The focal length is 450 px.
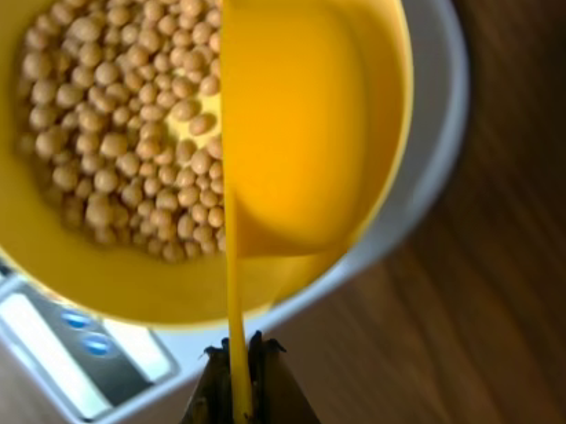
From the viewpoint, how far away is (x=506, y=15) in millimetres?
193

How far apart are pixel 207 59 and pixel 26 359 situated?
14.9cm

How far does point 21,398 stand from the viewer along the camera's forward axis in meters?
0.200

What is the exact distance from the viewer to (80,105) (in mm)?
159

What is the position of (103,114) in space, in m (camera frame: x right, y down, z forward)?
(-0.066, -0.036, 0.160)

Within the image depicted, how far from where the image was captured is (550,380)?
217 millimetres

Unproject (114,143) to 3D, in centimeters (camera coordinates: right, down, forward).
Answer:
(-6.2, -2.5, 15.9)

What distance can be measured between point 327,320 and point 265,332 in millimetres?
29

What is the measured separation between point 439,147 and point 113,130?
13.2 cm

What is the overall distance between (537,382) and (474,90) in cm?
13.6

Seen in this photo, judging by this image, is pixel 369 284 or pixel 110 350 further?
pixel 369 284

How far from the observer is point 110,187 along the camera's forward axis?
6.31 inches

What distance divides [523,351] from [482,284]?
0.038m

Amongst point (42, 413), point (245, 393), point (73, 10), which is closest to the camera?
point (245, 393)

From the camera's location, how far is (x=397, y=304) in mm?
207

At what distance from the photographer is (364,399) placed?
0.212m

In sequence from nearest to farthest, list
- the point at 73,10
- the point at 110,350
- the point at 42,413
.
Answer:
the point at 73,10, the point at 110,350, the point at 42,413

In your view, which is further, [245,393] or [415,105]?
[415,105]

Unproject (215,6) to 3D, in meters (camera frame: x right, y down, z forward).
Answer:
(-0.025, -0.074, 0.161)

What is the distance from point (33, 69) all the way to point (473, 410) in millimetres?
239

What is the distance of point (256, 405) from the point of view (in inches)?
2.76

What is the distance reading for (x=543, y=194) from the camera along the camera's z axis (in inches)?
8.05
